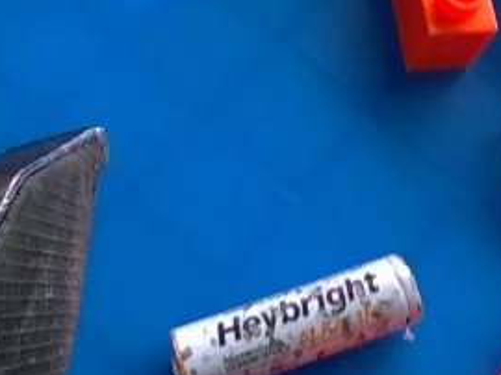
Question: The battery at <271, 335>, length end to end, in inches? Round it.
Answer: 2 inches

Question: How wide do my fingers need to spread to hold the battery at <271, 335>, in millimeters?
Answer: 13 millimeters

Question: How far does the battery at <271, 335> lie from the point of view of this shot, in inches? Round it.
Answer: 5 inches

